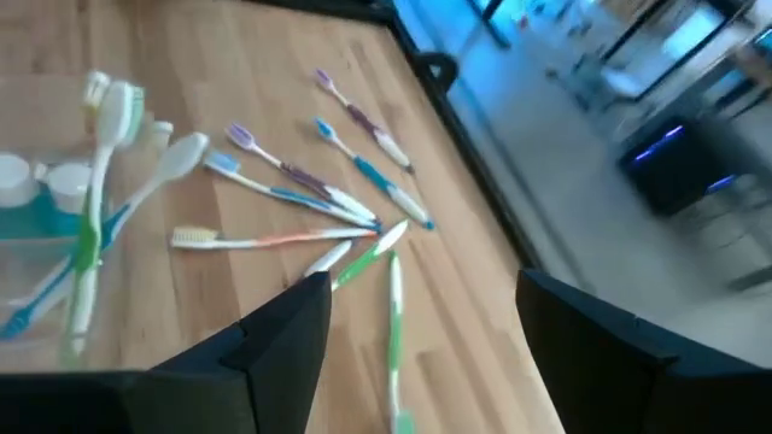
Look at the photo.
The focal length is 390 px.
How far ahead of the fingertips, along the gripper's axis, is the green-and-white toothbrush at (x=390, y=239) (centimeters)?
27.1 cm.
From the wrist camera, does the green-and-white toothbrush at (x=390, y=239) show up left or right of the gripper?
Left.
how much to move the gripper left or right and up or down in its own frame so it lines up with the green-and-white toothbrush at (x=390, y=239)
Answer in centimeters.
Left 1.5 cm, then down 10.6 cm.
